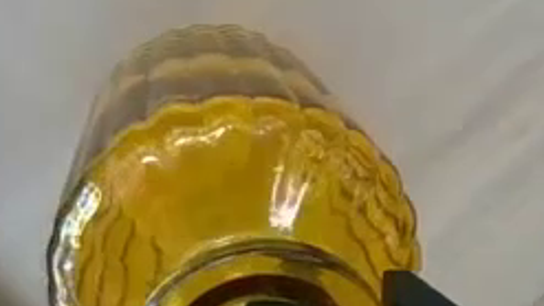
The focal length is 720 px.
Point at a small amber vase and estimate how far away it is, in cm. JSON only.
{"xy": [234, 203], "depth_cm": 10.1}
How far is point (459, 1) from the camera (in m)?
0.208
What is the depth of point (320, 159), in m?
0.105
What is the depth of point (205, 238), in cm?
9.9
